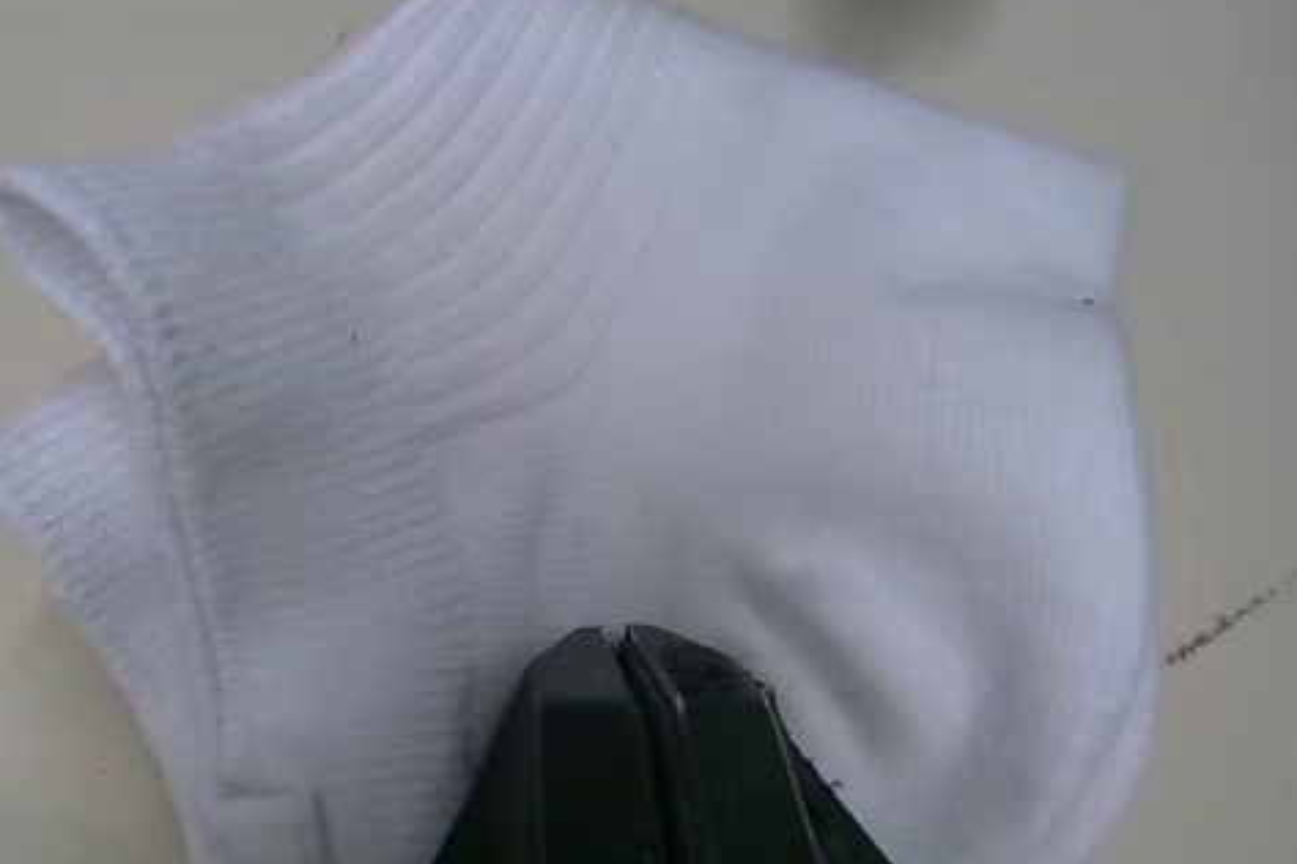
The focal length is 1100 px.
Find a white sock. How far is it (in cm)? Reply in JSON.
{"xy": [582, 311], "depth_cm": 10.2}
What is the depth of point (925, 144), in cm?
11.4
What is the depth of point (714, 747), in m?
0.070
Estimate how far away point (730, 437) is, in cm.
10.0
